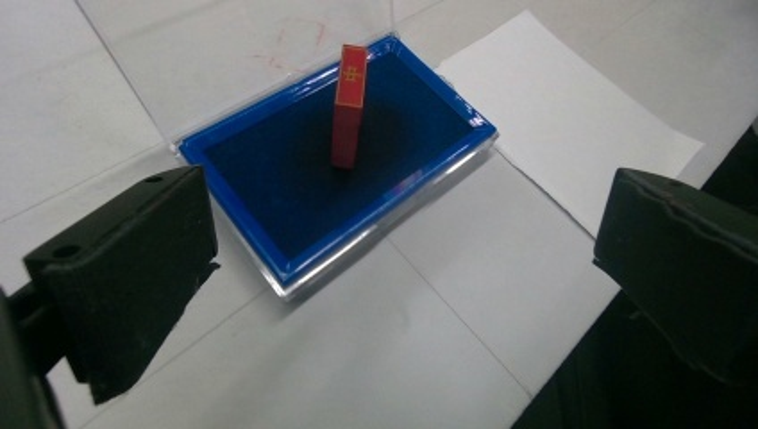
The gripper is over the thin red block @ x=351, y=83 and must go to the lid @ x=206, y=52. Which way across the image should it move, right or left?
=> left
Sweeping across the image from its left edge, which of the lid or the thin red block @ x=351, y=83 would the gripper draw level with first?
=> the lid
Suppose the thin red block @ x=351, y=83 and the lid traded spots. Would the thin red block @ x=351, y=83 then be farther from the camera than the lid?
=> yes
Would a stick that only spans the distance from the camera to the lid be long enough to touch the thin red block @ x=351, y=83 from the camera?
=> yes
